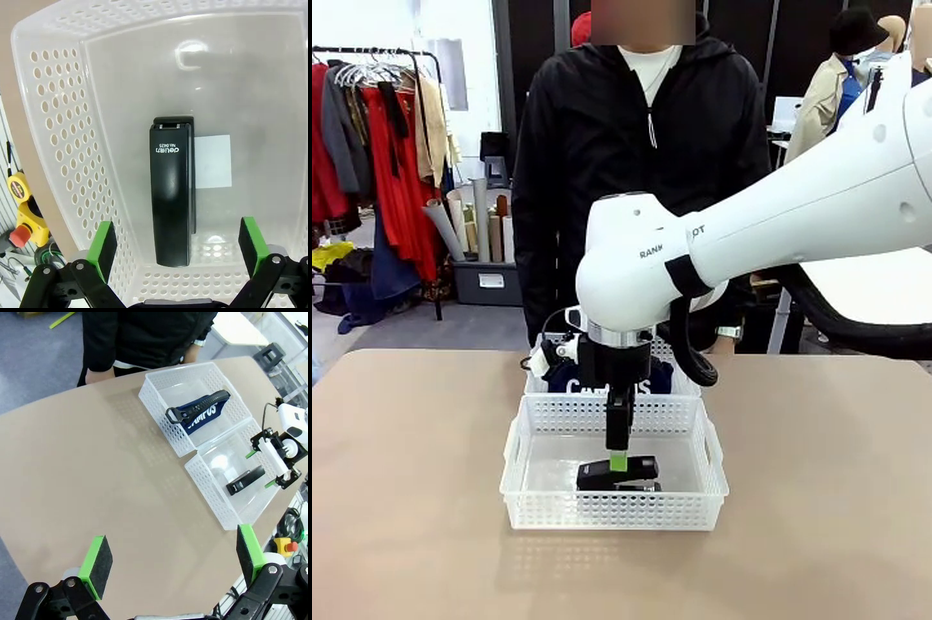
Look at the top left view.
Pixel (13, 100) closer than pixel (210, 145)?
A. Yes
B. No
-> B
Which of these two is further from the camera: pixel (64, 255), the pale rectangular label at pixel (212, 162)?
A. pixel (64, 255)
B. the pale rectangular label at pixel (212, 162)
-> A
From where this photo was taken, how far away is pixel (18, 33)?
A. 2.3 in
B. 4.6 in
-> B
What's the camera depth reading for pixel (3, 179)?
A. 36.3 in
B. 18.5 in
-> B
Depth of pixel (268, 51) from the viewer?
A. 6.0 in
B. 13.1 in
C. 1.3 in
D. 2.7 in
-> A
